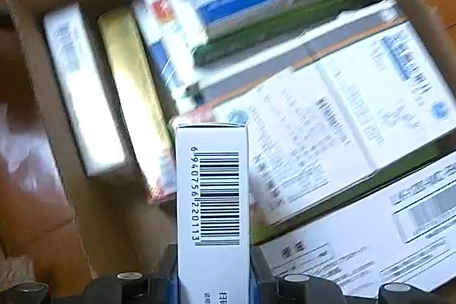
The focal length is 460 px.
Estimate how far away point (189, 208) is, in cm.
11.1
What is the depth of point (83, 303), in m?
0.079
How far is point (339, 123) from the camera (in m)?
0.206
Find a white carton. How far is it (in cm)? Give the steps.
Position in the image: (210, 152)
Endpoints: (178, 253), (249, 252)
Apparent span = √((249 − 178)² + (253 − 252)²) = 71 px
Actual span ≈ 1.7 cm
Depth = focal length × actual span / apparent span = 460 × 1.7 / 71 = 11.0 cm
